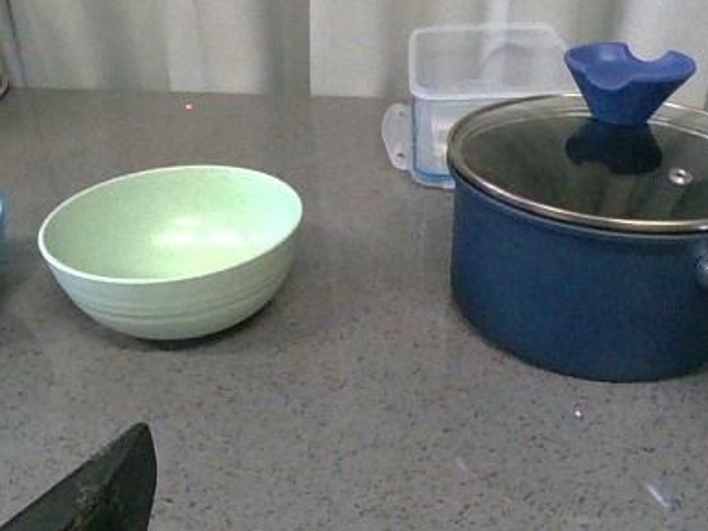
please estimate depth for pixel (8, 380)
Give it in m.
0.360 metres.

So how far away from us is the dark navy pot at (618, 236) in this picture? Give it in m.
0.294 metres.

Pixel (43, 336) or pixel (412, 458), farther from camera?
Pixel (43, 336).

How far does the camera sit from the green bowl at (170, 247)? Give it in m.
0.431 metres.

